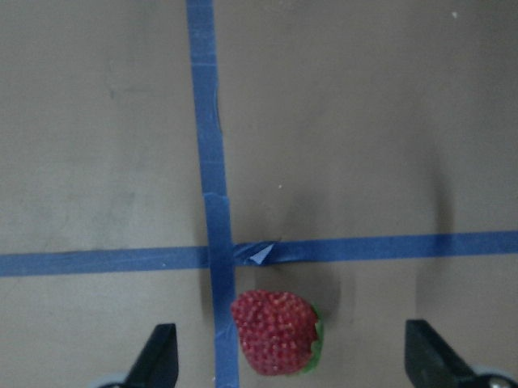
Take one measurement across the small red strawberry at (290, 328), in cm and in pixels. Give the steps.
Real size ≈ 3.1 cm
Edge pixels: (240, 336), (320, 324)
Apparent size = √((320 - 240)² + (336 - 324)²) = 81 px
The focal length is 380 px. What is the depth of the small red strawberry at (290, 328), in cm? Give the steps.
Distance from the camera = focal length × real size / apparent size = 380 × 3.1 / 81 = 14.5 cm
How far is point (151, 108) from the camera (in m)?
0.149
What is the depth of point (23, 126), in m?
0.151
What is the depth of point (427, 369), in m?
0.126
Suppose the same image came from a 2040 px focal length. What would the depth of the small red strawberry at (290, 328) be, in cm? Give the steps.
Distance from the camera = focal length × real size / apparent size = 2040 × 3.1 / 81 = 78.1 cm
